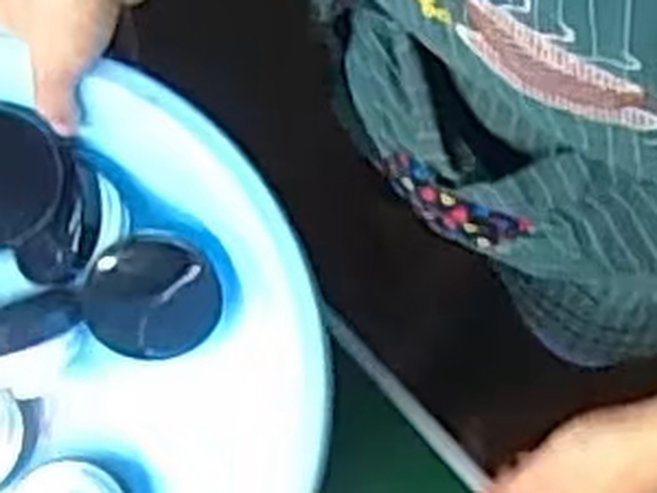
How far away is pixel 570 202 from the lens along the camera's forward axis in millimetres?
589

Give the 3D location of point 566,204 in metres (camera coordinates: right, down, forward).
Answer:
(0.114, -0.020, 0.591)

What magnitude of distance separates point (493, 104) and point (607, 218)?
78 millimetres

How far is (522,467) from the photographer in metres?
0.647

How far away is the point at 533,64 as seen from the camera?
1.387 ft

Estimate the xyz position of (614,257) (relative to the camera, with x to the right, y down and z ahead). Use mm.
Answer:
(142, 5, 606)

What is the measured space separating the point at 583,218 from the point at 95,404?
314mm

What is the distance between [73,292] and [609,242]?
1.002 ft

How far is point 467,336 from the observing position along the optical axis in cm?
110.0

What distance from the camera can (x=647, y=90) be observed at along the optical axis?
39.2 cm

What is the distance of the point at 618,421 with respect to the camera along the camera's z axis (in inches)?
23.15

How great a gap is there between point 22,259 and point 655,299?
1.215 feet

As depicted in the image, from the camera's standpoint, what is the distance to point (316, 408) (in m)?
0.601

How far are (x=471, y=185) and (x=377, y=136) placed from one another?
84mm

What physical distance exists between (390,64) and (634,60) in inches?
10.10

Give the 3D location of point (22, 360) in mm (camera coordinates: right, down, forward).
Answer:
(-177, 66, 725)

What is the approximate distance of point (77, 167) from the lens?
0.703 m

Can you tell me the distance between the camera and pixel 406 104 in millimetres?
610
